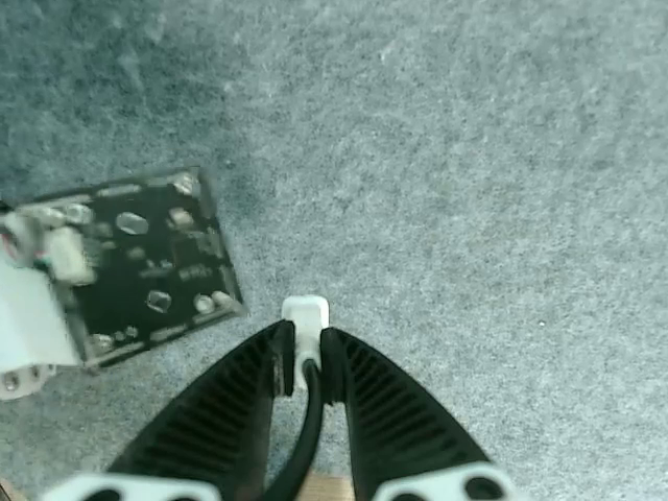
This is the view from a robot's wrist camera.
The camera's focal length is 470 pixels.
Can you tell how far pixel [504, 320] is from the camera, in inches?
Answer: 8.5 inches
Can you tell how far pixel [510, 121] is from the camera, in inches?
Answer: 7.5 inches
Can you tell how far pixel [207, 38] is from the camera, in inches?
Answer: 7.1 inches
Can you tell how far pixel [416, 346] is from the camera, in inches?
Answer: 8.6 inches
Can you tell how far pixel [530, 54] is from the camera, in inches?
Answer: 7.3 inches
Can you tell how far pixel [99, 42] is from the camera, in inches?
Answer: 7.1 inches
